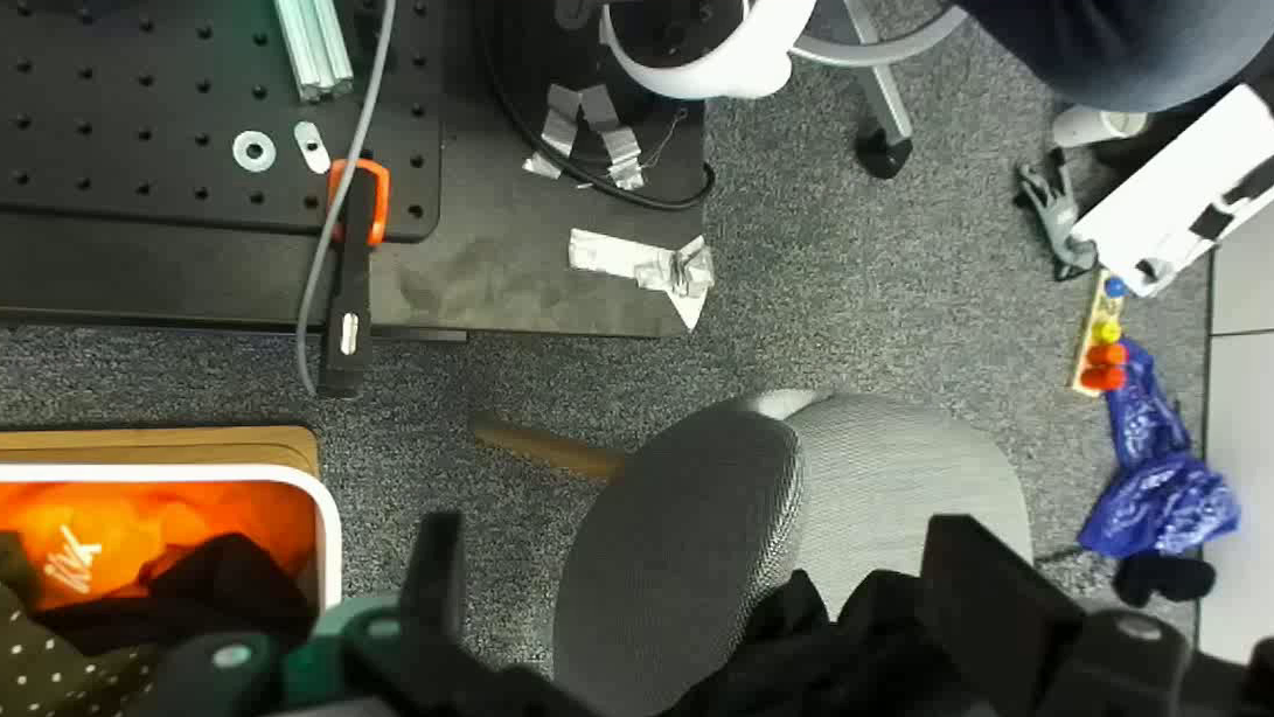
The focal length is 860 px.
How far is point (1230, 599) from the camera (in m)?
1.54
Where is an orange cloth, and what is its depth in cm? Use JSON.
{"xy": [108, 533], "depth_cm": 41.1}
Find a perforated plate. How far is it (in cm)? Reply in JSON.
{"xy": [30, 109], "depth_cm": 39.3}
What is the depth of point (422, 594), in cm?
12.6
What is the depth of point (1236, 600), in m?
1.53
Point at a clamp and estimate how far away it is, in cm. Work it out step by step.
Position in the image: (368, 202)
Endpoints: (341, 396), (368, 160)
Apparent size = √((368 - 341)² + (396 - 160)²) = 238 px
Actual size ≈ 11.5 cm
Depth = focal length · actual size / apparent size = 860 · 11.5 / 238 = 41.6 cm
